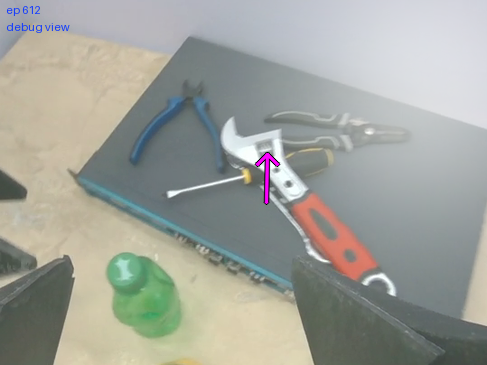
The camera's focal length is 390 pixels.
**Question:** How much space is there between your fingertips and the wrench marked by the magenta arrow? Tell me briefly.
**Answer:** About 32.2 cm from the wrench marked by the magenta arrow.

